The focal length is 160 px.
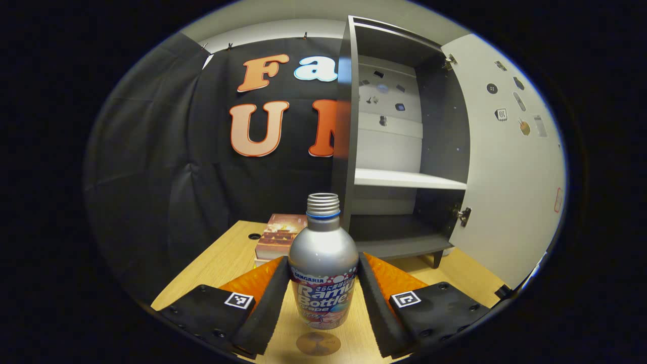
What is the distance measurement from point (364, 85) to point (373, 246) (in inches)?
26.32

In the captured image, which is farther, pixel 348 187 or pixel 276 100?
pixel 276 100

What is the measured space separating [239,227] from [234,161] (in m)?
0.381

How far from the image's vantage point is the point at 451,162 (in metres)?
0.403

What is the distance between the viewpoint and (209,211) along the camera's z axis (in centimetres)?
76.2

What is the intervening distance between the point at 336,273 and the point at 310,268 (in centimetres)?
2.0

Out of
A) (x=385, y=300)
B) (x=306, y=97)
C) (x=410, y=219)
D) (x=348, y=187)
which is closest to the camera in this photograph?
(x=385, y=300)

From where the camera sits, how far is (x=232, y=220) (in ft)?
2.676

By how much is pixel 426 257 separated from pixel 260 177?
842 millimetres

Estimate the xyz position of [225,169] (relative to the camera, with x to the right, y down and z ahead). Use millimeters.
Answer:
(-524, -88, 752)

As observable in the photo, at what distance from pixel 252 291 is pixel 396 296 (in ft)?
0.289

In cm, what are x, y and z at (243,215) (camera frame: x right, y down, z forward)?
(-44.0, 19.8, 80.4)

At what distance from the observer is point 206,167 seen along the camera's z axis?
73.8cm

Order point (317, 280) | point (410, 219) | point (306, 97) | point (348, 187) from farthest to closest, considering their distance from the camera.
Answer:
point (306, 97) > point (410, 219) > point (348, 187) > point (317, 280)

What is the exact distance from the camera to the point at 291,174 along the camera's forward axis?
0.754m

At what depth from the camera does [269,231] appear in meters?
0.458

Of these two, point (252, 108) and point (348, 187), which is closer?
point (348, 187)

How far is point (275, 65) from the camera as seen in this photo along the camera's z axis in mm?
662

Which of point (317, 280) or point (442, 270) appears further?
point (442, 270)

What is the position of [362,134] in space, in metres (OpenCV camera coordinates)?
(0.149, -0.210, 0.569)

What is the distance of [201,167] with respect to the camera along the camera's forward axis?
2.342 ft

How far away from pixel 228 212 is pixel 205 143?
47.1cm

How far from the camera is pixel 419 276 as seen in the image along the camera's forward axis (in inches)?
14.38
